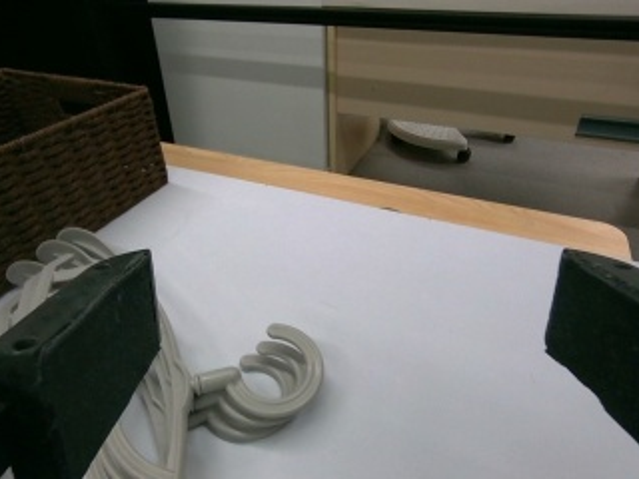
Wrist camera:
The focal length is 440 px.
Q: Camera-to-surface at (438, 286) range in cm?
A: 37.5 centimetres.
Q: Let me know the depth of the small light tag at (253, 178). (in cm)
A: I'd need a view that shows the small light tag, and this one doesn't.
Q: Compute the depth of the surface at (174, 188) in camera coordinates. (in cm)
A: 53.3 centimetres.
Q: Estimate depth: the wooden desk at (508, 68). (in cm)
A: 125.5 centimetres.
